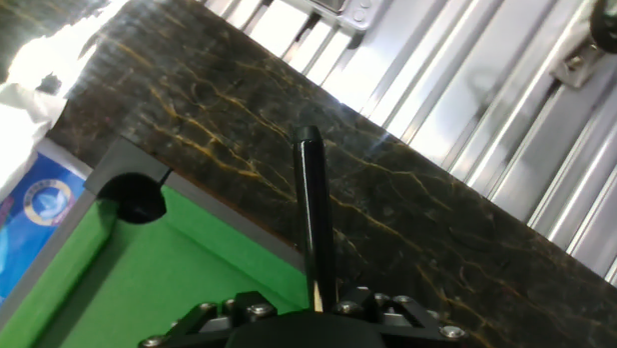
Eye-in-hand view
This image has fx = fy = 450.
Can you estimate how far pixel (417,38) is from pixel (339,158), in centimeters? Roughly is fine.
12cm
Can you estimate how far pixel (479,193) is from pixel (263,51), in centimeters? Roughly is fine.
21cm
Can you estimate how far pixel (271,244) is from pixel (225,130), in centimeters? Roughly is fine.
12cm
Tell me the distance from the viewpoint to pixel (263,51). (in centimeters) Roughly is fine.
36cm
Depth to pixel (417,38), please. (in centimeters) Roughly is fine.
37cm
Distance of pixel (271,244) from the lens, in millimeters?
282mm
